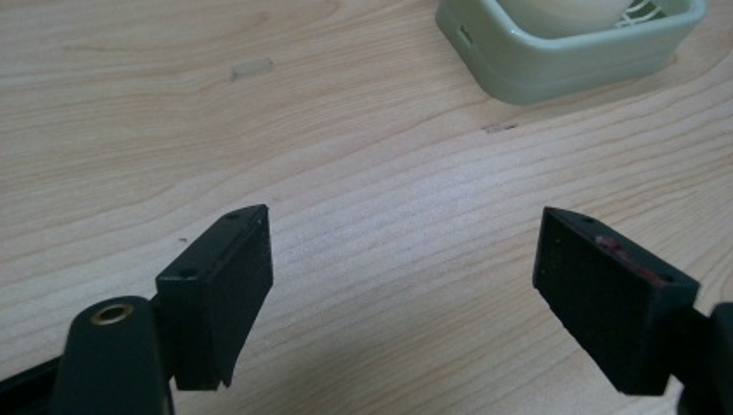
### Is pixel (446, 395) in excess of 2 inches from the lens? Return JSON.
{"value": true}

### Given pixel (204, 163) and pixel (139, 277), return the one closer to the camera. Return JSON.
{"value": "pixel (139, 277)"}

### How far does pixel (573, 178) lie from the point of view of this shot, in inches? Return JSON.
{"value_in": 6.8}

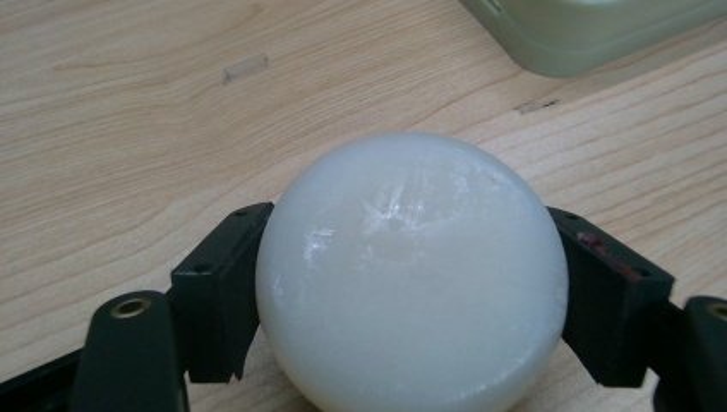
### Is pixel (36, 151) in excess of 10 inches from the lens? Return JSON.
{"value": false}

### Given pixel (475, 115) and pixel (444, 325), return the one closer to the camera. Return JSON.
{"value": "pixel (444, 325)"}

### How far does pixel (451, 62) lie from the point of view of this shot, in inches? Return JSON.
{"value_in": 6.4}

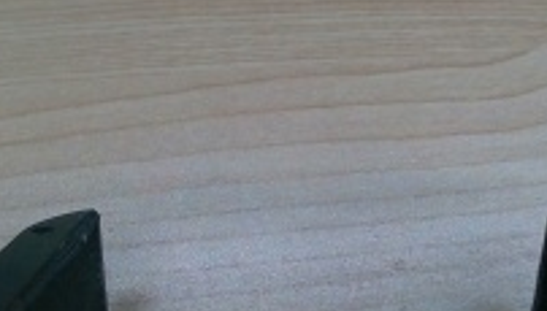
### Is pixel (329, 201) in excess of 3 inches from the lens? Return JSON.
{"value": true}

### Given pixel (9, 263) and pixel (369, 52), return the one closer to the camera. Return JSON.
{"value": "pixel (9, 263)"}

### How far does pixel (90, 171) lie from the point of view of this shot, in inches? Return JSON.
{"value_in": 4.6}

